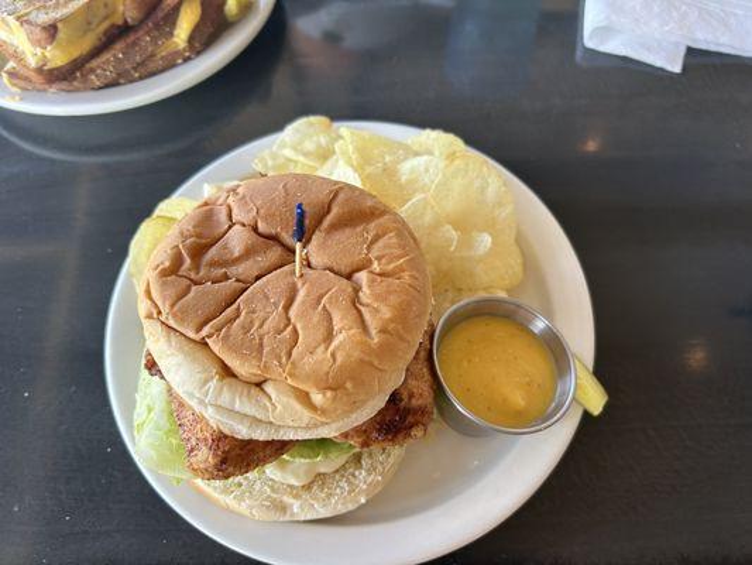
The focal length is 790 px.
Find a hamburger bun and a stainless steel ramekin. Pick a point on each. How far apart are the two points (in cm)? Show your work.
Hamburger bun: at (282, 317), depth ≈ 29.3 cm
Stainless steel ramekin: at (545, 336), depth ≈ 36.3 cm
Offset in the image plane ≈ 11.3 cm
Depth offset = 36.3 − 29.3 = 7.0 cm
Total distance = √(offset in the image plane² + depth offset²) = √(11.3² + 7.0²) = 13.3 cm
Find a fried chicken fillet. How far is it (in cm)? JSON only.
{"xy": [260, 454], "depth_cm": 31.6}
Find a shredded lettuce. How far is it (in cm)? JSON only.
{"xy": [158, 430], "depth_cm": 33.8}
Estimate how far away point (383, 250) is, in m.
0.310
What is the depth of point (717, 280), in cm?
43.3
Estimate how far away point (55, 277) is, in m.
0.445
